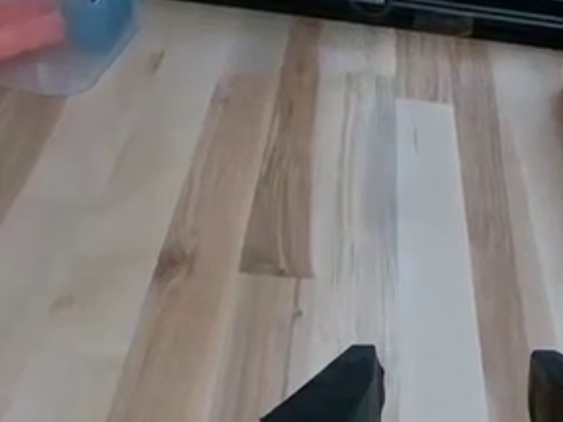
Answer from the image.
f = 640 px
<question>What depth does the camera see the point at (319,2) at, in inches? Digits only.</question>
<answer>21.8</answer>
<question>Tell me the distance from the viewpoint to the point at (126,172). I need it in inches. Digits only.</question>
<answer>16.1</answer>
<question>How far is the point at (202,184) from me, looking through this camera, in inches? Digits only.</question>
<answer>15.9</answer>
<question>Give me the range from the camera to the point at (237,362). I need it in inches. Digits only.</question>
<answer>12.3</answer>
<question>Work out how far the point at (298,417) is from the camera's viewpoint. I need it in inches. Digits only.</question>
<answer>3.0</answer>
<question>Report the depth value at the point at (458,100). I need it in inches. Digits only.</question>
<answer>18.9</answer>
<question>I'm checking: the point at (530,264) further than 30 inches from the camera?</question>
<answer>No.</answer>
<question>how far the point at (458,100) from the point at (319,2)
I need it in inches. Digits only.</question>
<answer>6.0</answer>
